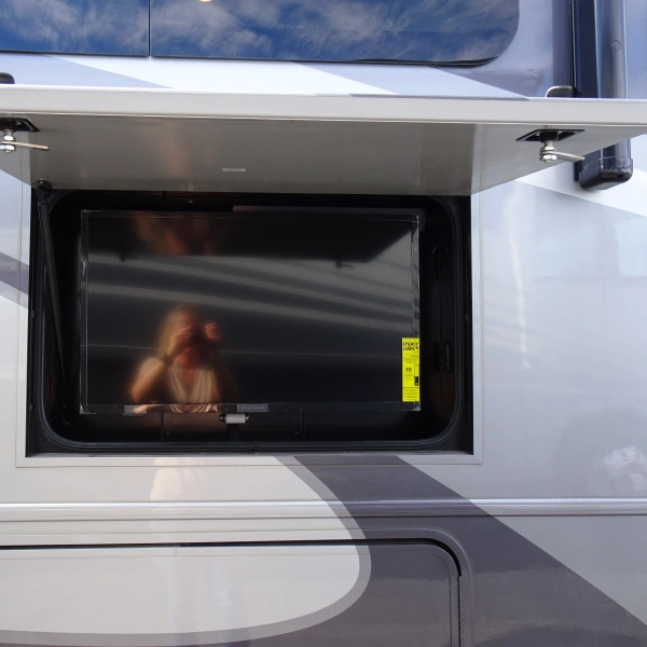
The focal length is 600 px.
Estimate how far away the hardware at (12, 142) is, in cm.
72.7
